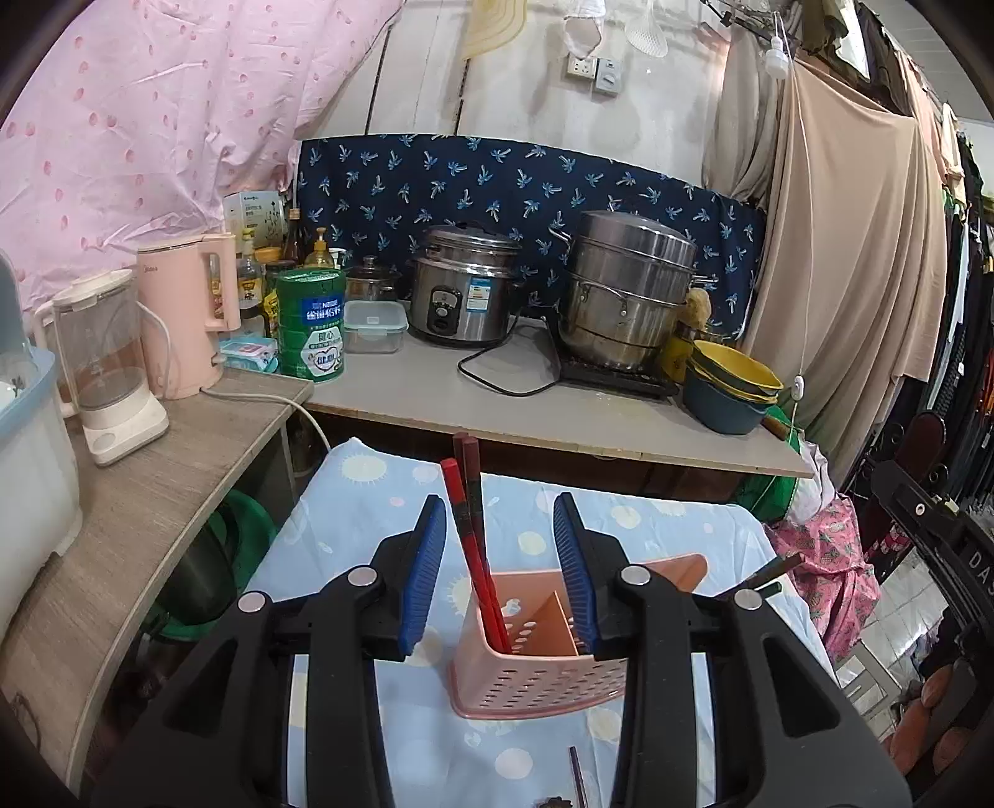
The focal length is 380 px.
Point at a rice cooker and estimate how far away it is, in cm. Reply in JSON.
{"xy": [463, 286], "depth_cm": 78.8}
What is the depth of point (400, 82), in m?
0.85
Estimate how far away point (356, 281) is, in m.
0.92
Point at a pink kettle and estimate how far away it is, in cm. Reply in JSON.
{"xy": [187, 311], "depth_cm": 41.6}
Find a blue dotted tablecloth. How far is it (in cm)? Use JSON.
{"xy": [348, 547], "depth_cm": 36.4}
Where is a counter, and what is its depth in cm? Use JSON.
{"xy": [547, 417], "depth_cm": 66.6}
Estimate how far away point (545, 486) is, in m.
0.53
